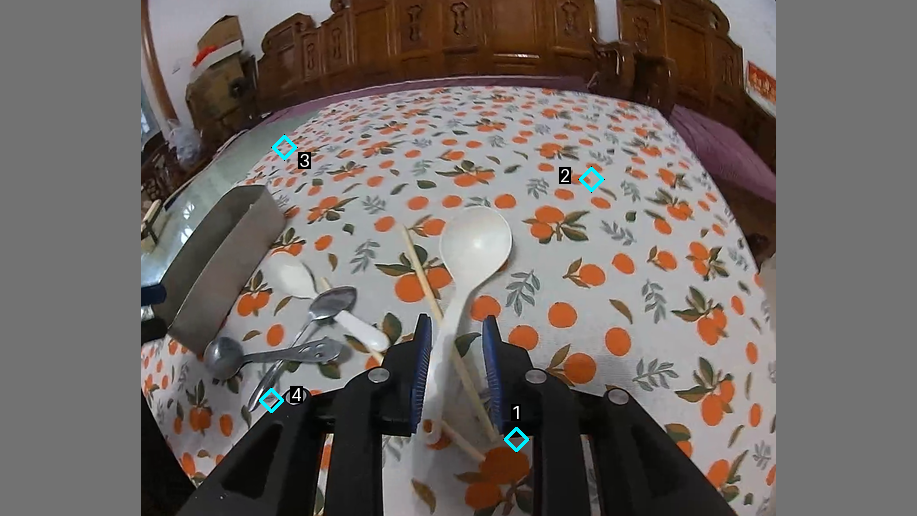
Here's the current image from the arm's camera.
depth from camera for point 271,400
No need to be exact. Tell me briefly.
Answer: Roughly 152 mm from the viewpoint.
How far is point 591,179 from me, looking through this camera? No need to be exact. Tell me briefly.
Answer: About 272 mm.
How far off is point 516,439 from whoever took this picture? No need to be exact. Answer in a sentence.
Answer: Its depth is about 130 mm.
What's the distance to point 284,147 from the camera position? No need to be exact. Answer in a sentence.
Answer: It's roughly 476 mm from the lens.
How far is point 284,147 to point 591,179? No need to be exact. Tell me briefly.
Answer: Somewhere around 590 mm.
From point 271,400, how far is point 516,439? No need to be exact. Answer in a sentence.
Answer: I get 179 mm.
